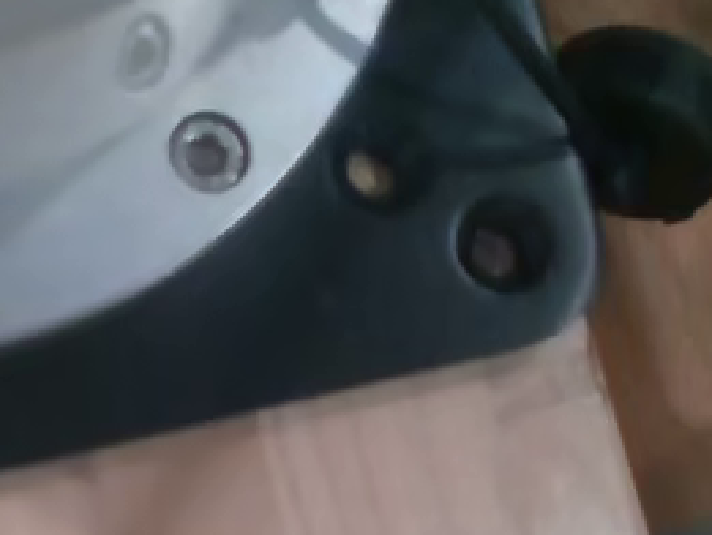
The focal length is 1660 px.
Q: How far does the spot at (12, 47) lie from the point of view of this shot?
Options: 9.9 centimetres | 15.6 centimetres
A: 9.9 centimetres
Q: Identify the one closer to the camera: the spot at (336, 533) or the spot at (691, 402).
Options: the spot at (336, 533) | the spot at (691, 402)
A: the spot at (336, 533)
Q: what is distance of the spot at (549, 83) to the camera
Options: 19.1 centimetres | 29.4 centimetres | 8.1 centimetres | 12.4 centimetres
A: 19.1 centimetres
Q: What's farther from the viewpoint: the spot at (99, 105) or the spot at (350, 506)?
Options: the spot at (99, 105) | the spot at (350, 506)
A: the spot at (350, 506)
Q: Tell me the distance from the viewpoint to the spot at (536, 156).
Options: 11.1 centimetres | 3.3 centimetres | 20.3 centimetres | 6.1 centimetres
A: 20.3 centimetres
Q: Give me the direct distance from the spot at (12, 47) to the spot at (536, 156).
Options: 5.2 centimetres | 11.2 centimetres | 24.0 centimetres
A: 11.2 centimetres
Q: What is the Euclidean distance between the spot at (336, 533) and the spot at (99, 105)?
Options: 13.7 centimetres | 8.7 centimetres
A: 8.7 centimetres
